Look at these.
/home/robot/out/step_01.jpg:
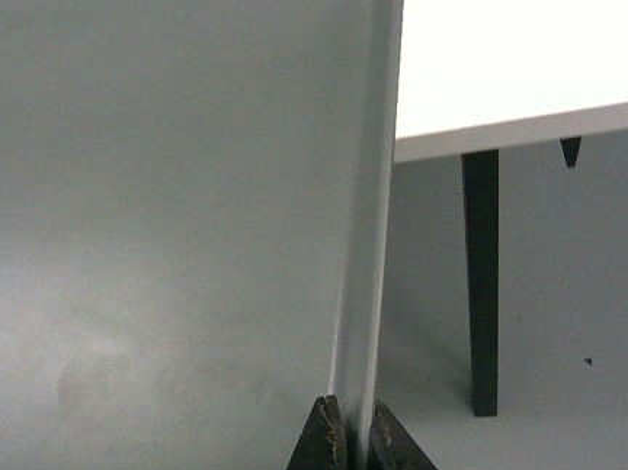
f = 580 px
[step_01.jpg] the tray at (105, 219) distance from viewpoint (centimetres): 13
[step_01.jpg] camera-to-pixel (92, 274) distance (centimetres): 13
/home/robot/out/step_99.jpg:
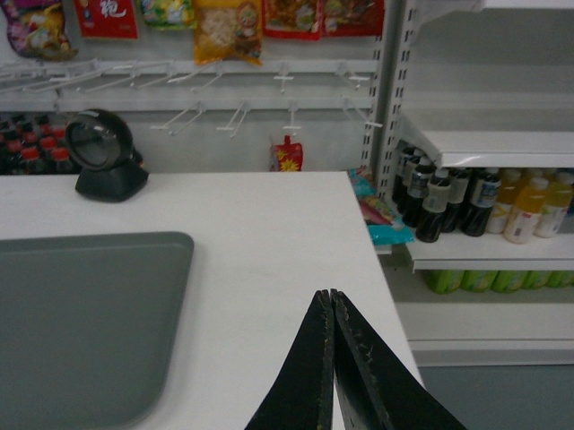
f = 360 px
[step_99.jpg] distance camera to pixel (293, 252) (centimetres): 46
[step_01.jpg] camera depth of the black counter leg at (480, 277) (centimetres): 73
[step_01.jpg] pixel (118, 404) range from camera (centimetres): 11
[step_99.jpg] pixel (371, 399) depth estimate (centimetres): 7
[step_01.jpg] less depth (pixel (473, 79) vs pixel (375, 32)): pixel (375, 32)
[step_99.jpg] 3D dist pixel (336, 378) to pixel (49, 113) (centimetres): 119
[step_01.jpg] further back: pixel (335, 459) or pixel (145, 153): pixel (145, 153)
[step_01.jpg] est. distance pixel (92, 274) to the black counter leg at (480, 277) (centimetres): 66
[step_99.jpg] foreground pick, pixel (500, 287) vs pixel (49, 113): pixel (49, 113)
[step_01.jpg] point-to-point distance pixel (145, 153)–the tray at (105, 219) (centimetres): 2
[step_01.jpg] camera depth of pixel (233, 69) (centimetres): 15
